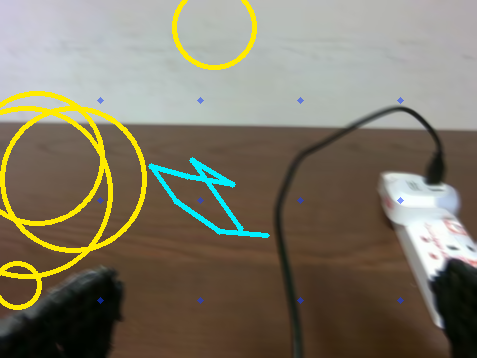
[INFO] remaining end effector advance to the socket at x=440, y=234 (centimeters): 18.9
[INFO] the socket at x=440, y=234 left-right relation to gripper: right
